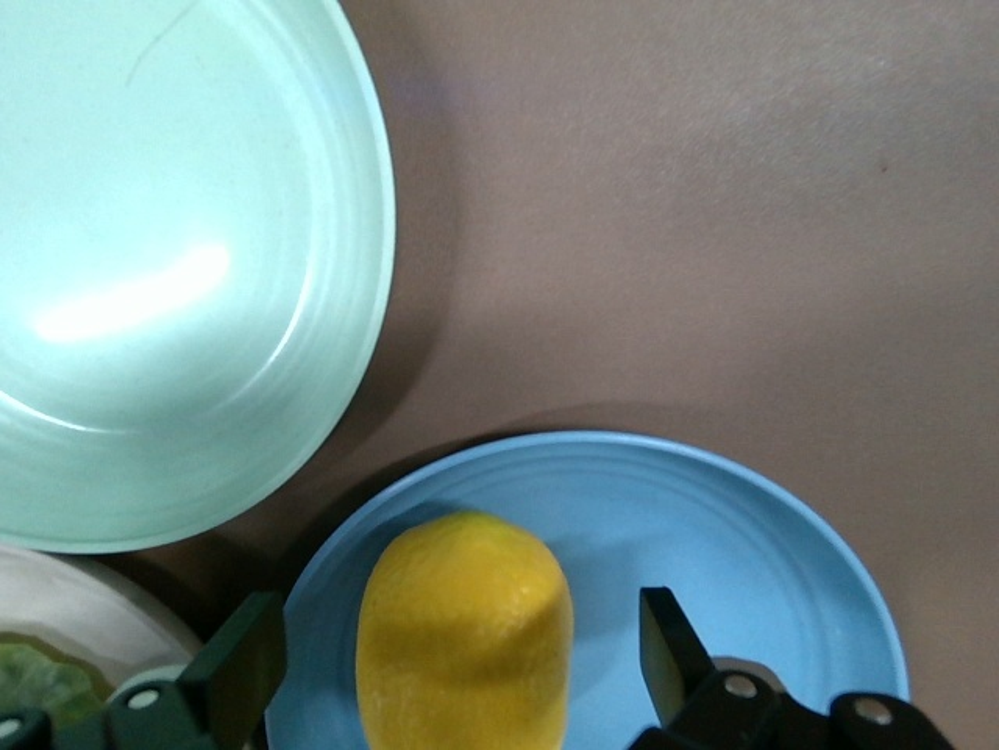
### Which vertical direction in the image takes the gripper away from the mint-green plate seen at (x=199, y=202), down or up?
down

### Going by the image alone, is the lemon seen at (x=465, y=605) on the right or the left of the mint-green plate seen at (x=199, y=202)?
right

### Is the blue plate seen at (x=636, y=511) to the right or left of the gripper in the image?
right

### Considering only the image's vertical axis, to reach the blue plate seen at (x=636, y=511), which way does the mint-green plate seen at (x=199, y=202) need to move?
down

